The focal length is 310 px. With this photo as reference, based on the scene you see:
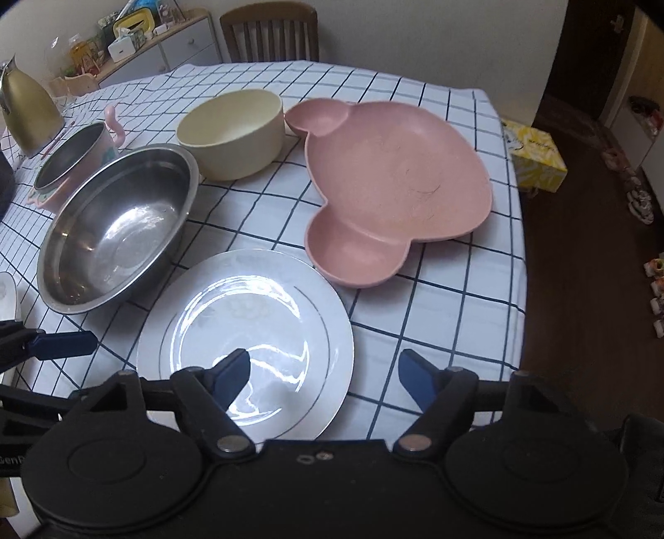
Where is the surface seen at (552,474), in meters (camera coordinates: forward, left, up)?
(0.038, -0.043, -0.036)

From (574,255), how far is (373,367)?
1.401 meters

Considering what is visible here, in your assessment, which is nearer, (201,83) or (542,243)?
(201,83)

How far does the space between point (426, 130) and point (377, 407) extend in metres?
0.267

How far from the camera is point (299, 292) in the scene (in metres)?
0.224

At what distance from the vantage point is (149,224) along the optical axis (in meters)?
0.275

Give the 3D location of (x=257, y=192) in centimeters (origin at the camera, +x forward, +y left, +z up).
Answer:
(28.1, 6.5, 8.5)

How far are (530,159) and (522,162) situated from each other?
0.033 meters

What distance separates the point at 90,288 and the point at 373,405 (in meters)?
0.277

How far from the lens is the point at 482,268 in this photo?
0.737 ft

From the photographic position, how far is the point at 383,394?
187 millimetres

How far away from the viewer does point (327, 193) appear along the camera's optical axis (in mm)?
244

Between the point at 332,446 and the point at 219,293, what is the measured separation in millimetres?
192

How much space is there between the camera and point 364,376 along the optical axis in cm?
19.4

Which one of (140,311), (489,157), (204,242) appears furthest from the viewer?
(489,157)

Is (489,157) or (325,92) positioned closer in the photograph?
(489,157)

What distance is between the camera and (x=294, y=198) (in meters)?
0.272

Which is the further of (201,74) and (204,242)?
(201,74)

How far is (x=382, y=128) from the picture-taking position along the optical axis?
0.980 feet

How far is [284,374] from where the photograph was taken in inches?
7.82

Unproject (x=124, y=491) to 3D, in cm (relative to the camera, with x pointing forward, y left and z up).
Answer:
(3.5, 3.5, -3.6)

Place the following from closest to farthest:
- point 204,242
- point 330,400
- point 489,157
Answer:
point 330,400 → point 204,242 → point 489,157

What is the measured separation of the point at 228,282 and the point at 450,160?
0.750ft
